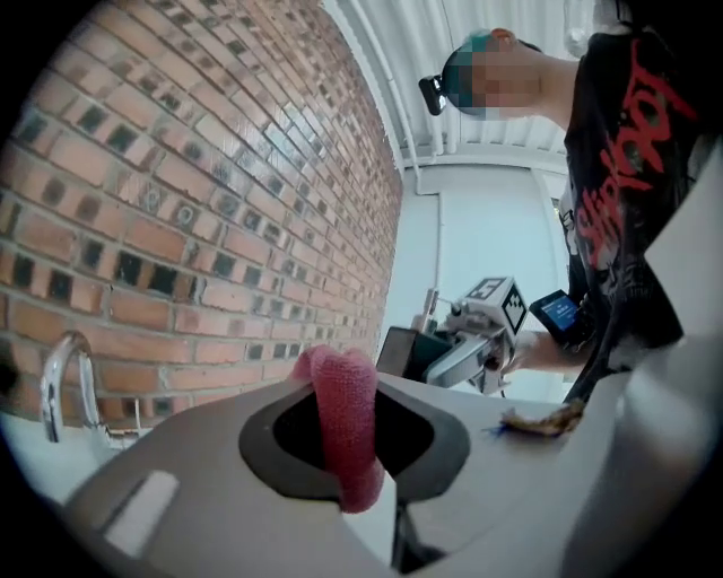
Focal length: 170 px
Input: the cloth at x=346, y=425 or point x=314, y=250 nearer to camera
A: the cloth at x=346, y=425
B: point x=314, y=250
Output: A: the cloth at x=346, y=425
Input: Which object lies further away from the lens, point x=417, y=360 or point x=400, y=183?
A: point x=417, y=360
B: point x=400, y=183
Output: B: point x=400, y=183
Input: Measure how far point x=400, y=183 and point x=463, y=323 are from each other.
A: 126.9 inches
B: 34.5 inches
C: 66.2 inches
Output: C: 66.2 inches
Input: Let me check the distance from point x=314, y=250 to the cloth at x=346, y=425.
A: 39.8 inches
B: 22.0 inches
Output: B: 22.0 inches
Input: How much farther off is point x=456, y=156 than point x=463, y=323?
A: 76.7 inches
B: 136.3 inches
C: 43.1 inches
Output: C: 43.1 inches
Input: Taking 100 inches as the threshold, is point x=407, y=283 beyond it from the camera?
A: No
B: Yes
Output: A: No
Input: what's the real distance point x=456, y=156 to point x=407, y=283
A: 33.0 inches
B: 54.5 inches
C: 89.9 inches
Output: B: 54.5 inches
